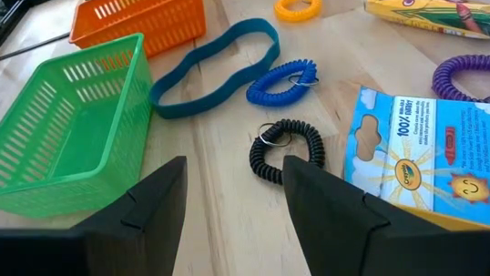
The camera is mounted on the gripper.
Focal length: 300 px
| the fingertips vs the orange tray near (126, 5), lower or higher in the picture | Lower. |
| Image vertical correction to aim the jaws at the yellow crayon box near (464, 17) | Up. |
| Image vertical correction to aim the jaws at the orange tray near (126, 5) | Up. |
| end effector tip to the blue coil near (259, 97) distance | 13.3 cm. |
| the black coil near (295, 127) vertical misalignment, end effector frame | Down: 2.2 cm. |
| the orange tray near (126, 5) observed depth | 38.9 cm. |
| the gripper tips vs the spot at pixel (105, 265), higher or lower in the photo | Higher. |
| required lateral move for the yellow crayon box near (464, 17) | Right. |
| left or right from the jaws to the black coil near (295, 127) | Right. |
